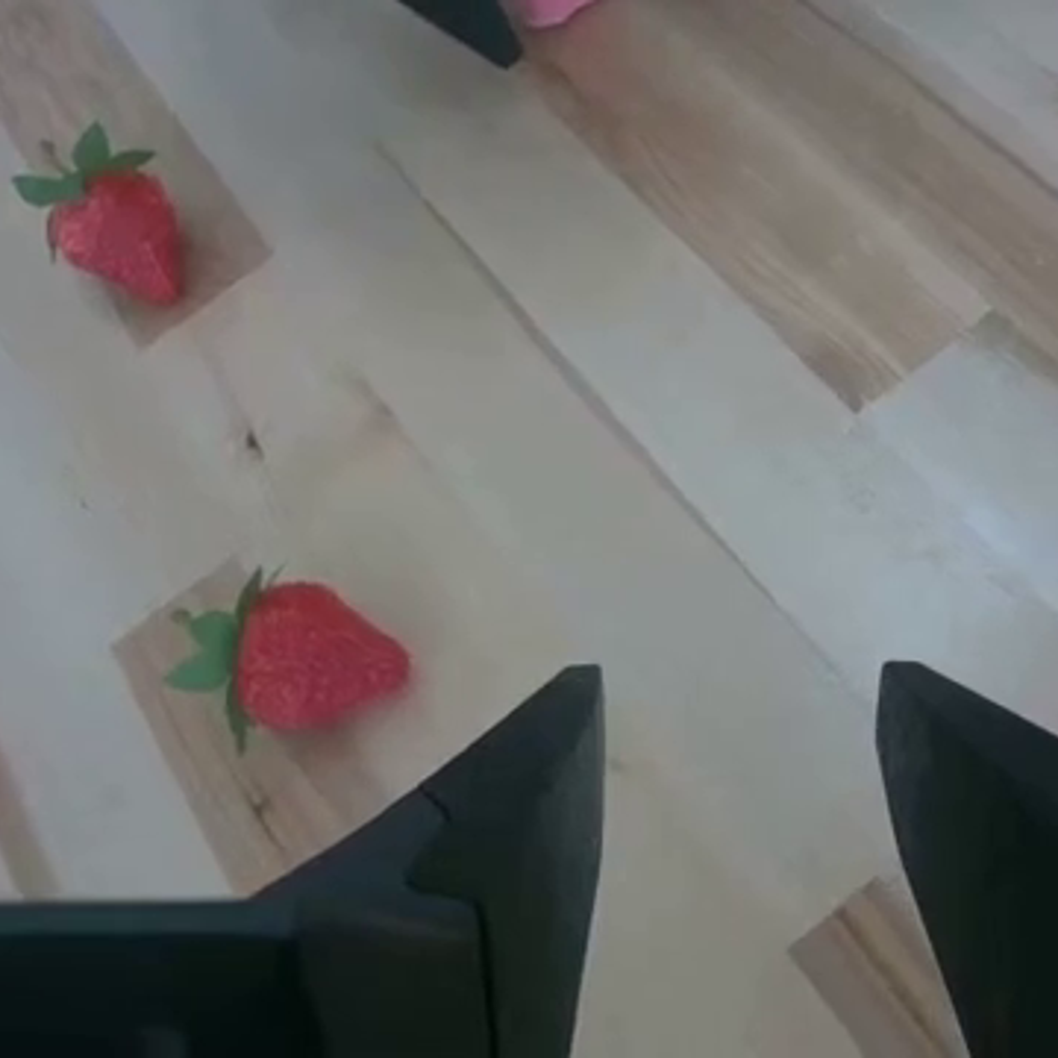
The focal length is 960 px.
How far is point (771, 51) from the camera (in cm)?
26.8
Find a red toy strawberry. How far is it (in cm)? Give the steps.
Location: (116, 239)
Edges: (73, 149), (138, 297)
Size in pixels = sqrt((138 - 73)**2 + (297 - 149)**2) = 162 px
Actual size ~ 4.2 cm
Distance = focal length * actual size / size in pixels = 960 * 4.2 / 162 = 24.9 cm
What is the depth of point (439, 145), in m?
0.276
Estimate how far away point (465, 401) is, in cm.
24.4
